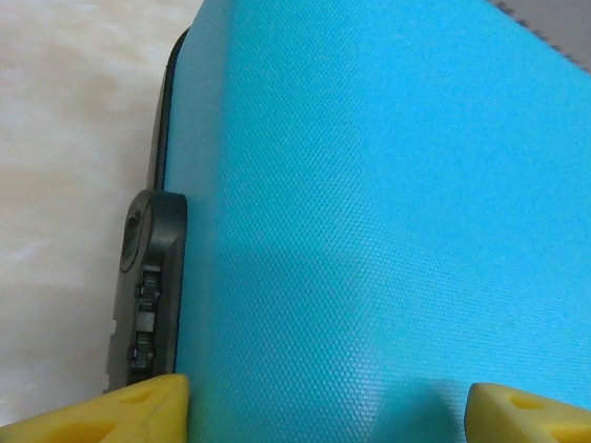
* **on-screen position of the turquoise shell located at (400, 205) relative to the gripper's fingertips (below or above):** Above.
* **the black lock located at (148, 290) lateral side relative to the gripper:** Left.
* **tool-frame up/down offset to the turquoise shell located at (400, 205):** Up: 3.3 centimetres.
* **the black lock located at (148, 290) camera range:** 10.7 centimetres.
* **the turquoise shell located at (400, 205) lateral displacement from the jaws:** Right: 1.8 centimetres.
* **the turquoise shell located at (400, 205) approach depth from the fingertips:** 3.9 centimetres.
